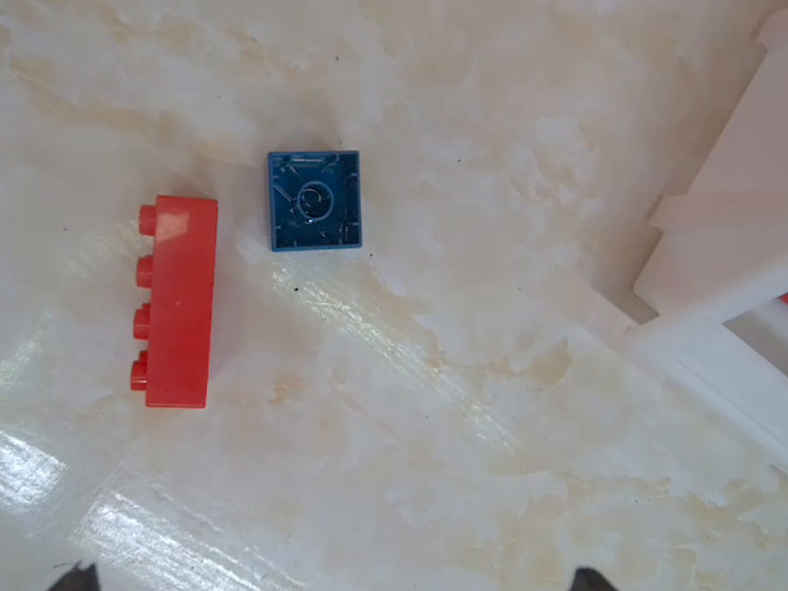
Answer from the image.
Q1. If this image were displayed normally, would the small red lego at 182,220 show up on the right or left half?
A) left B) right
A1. A)

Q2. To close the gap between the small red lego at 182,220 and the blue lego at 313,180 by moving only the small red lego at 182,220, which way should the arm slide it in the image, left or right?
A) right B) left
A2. A)

